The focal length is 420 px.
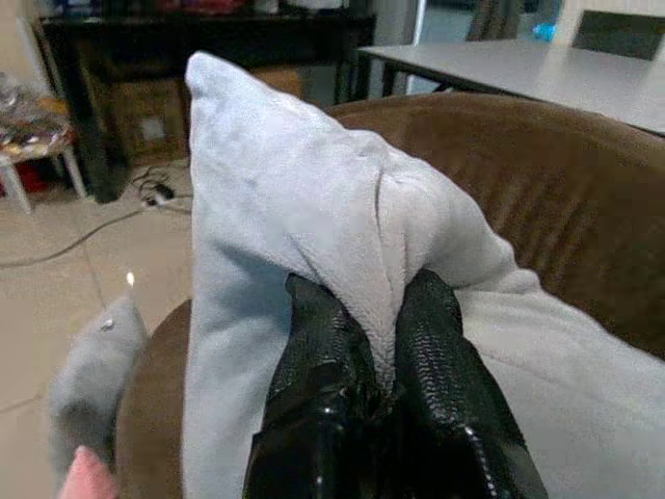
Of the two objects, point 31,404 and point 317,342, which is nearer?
point 317,342

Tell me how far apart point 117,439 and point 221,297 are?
55.5cm

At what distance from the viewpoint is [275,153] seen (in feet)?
0.366

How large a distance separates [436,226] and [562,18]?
57.81 inches

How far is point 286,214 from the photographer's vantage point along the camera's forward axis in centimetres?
9.2

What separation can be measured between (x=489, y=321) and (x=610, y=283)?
1.541 ft

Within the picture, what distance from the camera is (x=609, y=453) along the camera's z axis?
0.297ft

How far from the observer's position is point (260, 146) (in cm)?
11.7

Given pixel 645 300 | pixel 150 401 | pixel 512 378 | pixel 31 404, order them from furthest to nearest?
pixel 31 404
pixel 150 401
pixel 645 300
pixel 512 378

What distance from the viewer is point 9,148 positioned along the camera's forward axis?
4.970ft

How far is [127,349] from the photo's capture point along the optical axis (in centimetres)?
70.3

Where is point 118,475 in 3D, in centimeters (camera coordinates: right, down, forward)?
(-26.1, 27.6, 51.1)

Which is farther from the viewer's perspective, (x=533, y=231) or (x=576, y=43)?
(x=576, y=43)

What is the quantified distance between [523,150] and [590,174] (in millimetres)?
96

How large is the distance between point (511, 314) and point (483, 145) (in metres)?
0.568

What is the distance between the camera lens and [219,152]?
125 millimetres

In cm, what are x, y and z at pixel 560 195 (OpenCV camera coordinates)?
(30.1, -6.9, 55.6)

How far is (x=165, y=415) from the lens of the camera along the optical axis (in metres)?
0.545

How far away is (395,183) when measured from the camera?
0.092m

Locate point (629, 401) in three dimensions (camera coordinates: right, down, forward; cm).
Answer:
(6.7, 3.5, 9.5)

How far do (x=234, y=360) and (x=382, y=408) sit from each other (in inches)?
2.45

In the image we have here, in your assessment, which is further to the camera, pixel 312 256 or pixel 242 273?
pixel 242 273

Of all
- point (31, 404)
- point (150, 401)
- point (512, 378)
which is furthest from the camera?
point (31, 404)
